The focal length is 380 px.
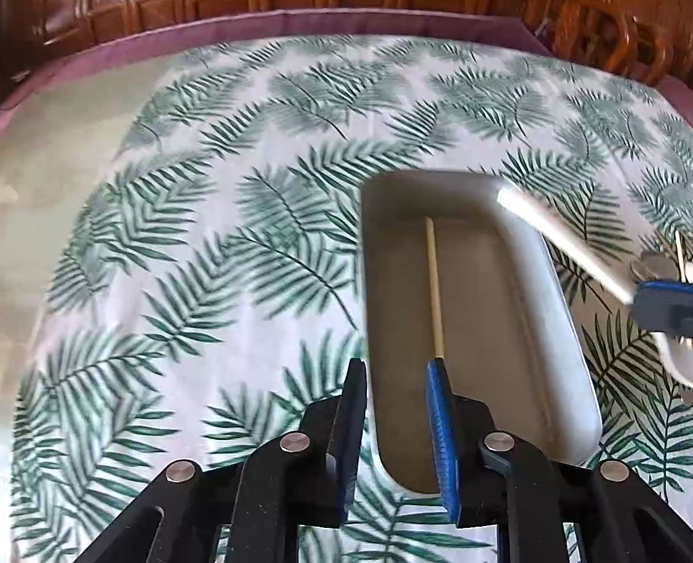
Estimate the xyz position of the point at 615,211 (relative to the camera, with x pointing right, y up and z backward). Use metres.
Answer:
(0.278, 0.074, -0.318)

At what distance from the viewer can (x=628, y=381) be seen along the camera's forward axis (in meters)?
0.219

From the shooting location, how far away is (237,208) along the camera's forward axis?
0.314 metres

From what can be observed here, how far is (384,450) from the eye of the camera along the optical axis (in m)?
0.204

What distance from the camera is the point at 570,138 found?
0.386 metres

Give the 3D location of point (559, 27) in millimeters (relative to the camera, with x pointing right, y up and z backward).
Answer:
(587, 742, -780)

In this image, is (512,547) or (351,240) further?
(351,240)

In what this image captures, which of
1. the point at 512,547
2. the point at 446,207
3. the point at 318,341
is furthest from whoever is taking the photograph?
the point at 446,207

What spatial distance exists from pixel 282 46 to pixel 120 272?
44.0 cm

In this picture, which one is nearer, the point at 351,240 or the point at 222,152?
the point at 351,240

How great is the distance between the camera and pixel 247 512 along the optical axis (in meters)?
0.060

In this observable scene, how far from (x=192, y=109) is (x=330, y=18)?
2.344 feet

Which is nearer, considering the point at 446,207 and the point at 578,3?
the point at 446,207

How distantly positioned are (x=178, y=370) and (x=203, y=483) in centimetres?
18.5

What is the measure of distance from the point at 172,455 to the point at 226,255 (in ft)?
0.504

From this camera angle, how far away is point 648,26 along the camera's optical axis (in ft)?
1.772

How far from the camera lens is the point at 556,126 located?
40.0cm

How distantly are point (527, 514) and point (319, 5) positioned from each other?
1305 millimetres

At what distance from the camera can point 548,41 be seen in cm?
84.9

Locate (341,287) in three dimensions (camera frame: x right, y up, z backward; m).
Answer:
(-0.003, -0.004, -0.269)

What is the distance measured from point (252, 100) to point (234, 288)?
270 millimetres

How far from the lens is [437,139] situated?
1.206 ft

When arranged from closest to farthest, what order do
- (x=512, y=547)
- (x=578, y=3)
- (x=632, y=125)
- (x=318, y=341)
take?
(x=512, y=547), (x=318, y=341), (x=632, y=125), (x=578, y=3)
